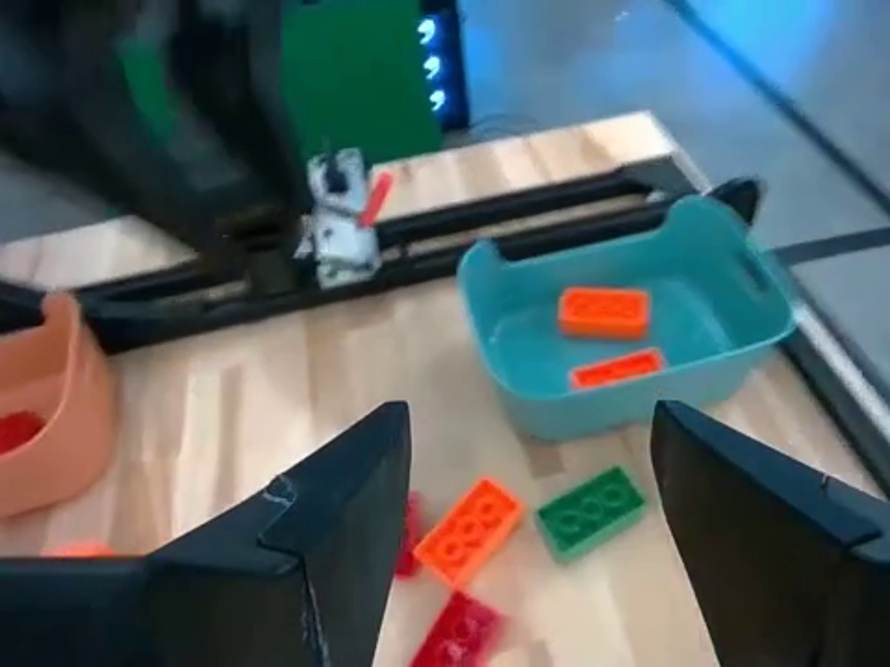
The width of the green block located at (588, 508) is 3.7 cm.
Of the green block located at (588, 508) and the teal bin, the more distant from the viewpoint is the teal bin.
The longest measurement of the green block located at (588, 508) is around 6.6 cm.
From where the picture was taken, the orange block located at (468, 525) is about 36.8 cm away.
